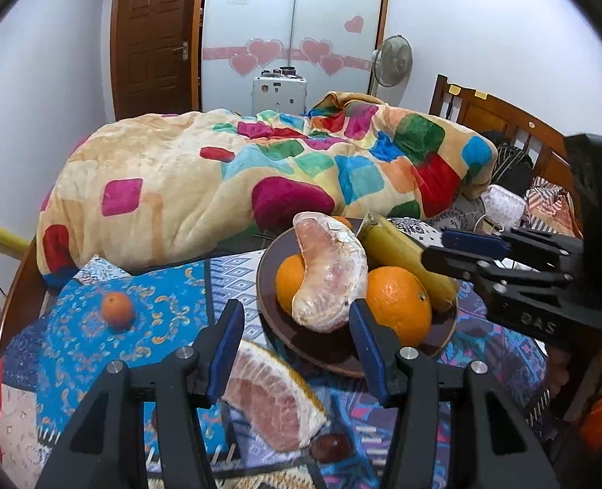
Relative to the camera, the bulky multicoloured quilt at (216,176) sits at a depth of 453 mm.
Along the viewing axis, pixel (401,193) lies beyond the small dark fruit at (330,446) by 402 mm.
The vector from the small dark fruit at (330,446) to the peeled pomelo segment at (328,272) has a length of 119 mm.
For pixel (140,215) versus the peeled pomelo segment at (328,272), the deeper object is pixel (140,215).
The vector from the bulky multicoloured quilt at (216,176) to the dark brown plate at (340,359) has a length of 409 mm.
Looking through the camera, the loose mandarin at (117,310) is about 171 mm away.
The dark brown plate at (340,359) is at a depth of 165 mm.
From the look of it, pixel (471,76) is 974 mm from the camera.
